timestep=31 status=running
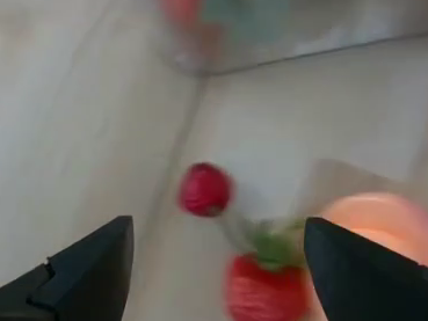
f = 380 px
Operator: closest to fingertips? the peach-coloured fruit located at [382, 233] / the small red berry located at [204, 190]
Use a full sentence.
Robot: Out of the peach-coloured fruit located at [382, 233] and the small red berry located at [204, 190], the TCP is closer to the small red berry.
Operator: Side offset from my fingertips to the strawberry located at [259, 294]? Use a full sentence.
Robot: With respect to the gripper tips, the lateral displacement of the strawberry located at [259, 294] is 1.7 centimetres to the right.
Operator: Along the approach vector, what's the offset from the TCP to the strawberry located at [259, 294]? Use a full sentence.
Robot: Along the tool axis, the strawberry located at [259, 294] sits beyond the tool tip by 1.7 centimetres.
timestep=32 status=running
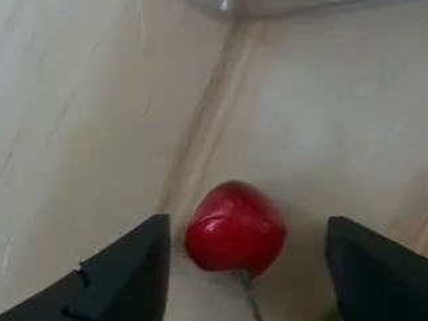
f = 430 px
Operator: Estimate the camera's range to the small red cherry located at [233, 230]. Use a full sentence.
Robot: The image puts the small red cherry located at [233, 230] at a depth of 9.5 centimetres.
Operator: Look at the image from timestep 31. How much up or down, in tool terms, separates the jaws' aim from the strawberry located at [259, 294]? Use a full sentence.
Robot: Measured in the wrist cam image, the strawberry located at [259, 294]'s vertical distance from the end effector's aim line is 3.6 centimetres down.
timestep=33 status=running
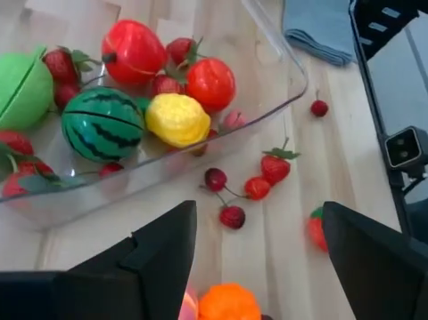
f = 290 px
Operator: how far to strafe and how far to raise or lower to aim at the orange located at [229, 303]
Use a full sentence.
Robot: The horizontal and vertical correction to target the orange located at [229, 303] is 1.4 centimetres to the left and 11.3 centimetres down.
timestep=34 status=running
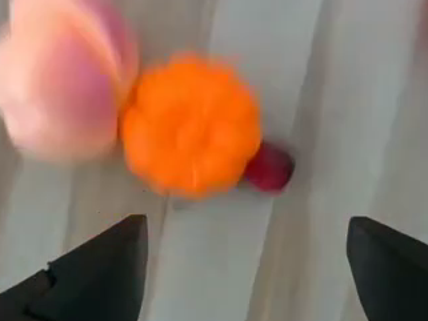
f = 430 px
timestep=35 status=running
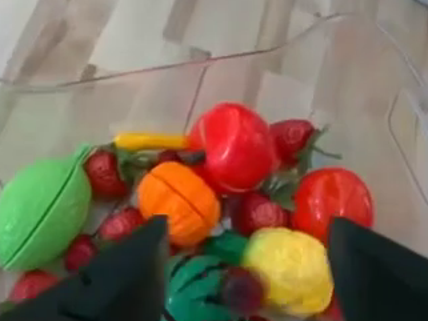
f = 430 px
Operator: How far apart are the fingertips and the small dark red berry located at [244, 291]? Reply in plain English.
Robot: Straight-line range from the fingertips to the small dark red berry located at [244, 291]: 12.5 centimetres.
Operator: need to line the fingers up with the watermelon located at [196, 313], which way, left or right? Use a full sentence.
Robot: Relative to the end effector, the watermelon located at [196, 313] falls on the left.
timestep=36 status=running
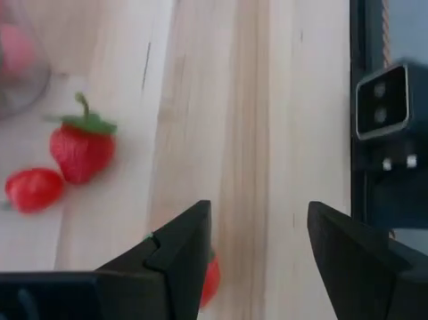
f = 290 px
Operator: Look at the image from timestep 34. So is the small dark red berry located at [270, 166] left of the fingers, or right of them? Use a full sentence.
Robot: For alignment with the small dark red berry located at [270, 166], the direction of travel is right.
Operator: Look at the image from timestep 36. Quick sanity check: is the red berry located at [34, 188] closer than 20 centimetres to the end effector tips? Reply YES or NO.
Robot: YES
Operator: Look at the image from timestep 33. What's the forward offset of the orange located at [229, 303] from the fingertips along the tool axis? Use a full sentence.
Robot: Along the gripper's pointing direction, the orange located at [229, 303] lies ahead of the fingertips by 6.6 centimetres.
